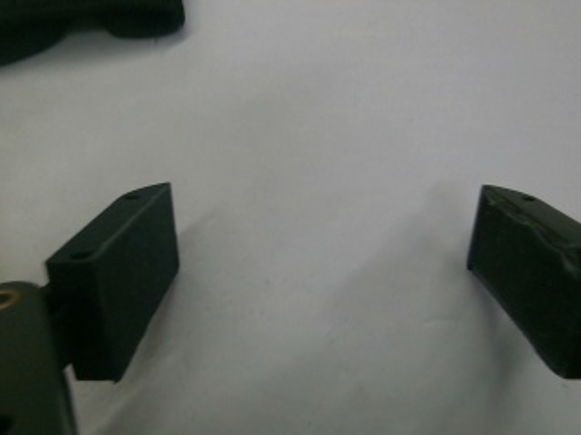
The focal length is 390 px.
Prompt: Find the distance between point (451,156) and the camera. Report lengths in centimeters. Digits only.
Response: 11.9

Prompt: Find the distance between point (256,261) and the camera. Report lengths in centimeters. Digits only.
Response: 10.4

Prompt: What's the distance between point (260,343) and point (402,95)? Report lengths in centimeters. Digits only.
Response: 9.0

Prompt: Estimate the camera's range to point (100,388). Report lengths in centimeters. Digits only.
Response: 9.0

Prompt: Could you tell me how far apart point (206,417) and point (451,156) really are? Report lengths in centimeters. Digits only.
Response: 9.8

